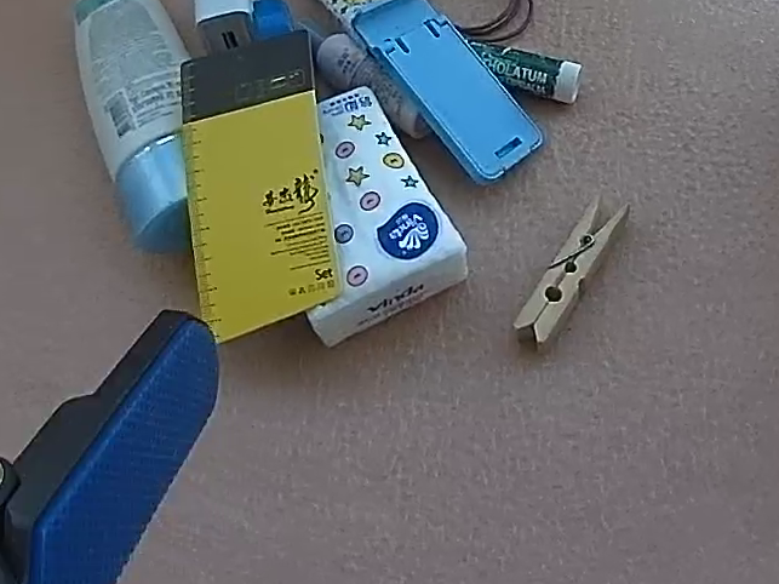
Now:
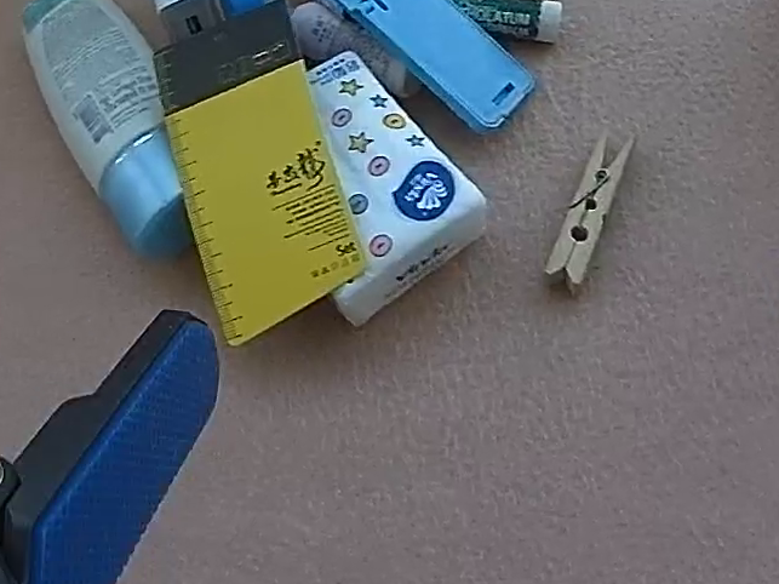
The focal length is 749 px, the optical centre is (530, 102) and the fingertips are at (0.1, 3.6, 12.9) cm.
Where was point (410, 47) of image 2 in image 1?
[422, 91]
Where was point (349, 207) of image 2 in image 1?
[334, 235]
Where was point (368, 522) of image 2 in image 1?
[303, 529]
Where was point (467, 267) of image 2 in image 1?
[443, 308]
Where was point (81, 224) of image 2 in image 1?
[95, 210]
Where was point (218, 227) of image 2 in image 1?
[212, 234]
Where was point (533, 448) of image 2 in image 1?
[471, 491]
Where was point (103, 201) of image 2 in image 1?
[117, 192]
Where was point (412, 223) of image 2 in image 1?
[391, 259]
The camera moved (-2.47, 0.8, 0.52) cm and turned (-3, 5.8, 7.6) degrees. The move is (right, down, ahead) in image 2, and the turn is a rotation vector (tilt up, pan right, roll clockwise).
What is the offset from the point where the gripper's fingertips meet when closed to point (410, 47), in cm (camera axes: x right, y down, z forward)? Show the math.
In image 1: (422, 91)
Lens distortion: small
Corrected for the turn = (422, 91) rotated by (3, -5.8, -7.6) degrees = (340, 71)
Disparity in x = 340 - 410 = -70 px
Pixels from centre = 340 - 530 = -190 px
Depth = (focal length * move right - pixels from centre * move ahead) / disparity = (749 * (-2.47) - (-190) * 0.52) / (-70) = (-1850.03 - (-98.8)) / (-70) = -1751.23 / (-70) = 25.0 cm
Right of the camera = (x - centre x) * depth / focal length = (410 - 530) * 25.0 / 749 = -4.0 cm
Down from the camera = (y - centre y) * depth / focal length = (47 - 102) * 25.0 / 749 = -1.8 cm
From the fingertips = (right, down, depth) - fingertips = (-4.0, -1.8, 25.0) - (0.1, 3.6, 12.9) = (-4.1, -5.4, 12.1) cm
Would closing now pinch that exact spot? no
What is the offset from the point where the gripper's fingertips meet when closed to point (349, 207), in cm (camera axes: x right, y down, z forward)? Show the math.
In image 1: (334, 235)
Lens distortion: small
Corrected for the turn = (334, 235) rotated by (3, -5.8, -7.6) degrees = (270, 229)
Disparity in x = 270 - 349 = -79 px
Pixels from centre = 270 - 530 = -260 px
Depth = (focal length * move right - pixels from centre * move ahead) / disparity = (749 * (-2.47) - (-260) * 0.52) / (-79) = (-1850.03 - (-135.2)) / (-79) = -1714.83 / (-79) = 21.7 cm
Right of the camera = (x - centre x) * depth / focal length = (349 - 530) * 21.7 / 749 = -5.2 cm
Down from the camera = (y - centre y) * depth / focal length = (207 - 102) * 21.7 / 749 = 3.0 cm
From the fingertips = (right, down, depth) - fingertips = (-5.2, 3.0, 21.7) - (0.1, 3.6, 12.9) = (-5.3, -0.6, 8.8) cm
Would closing now pinch that exact spot? no
